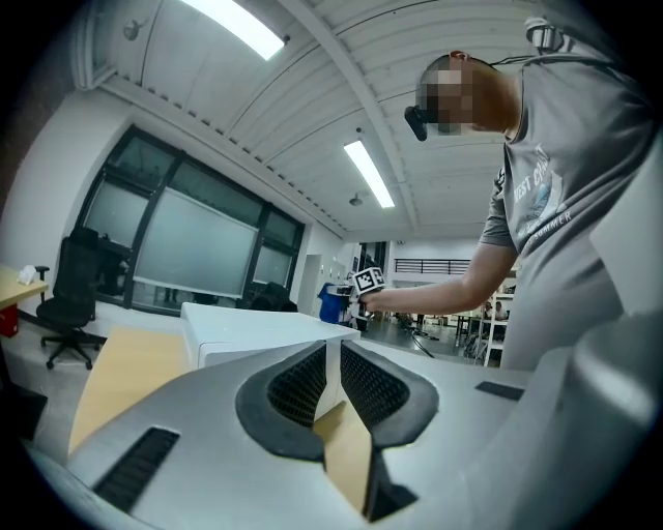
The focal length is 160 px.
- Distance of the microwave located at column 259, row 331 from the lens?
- About 0.30 meters.
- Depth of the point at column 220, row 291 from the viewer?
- About 2.19 meters.
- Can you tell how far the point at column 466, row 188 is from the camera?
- About 1.82 meters.
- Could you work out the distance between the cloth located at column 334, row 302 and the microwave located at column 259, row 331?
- About 0.31 meters.
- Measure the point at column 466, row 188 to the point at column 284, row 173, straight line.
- About 2.95 meters.
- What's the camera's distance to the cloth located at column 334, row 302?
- About 0.56 meters.
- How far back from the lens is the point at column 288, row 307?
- About 1.47 meters.
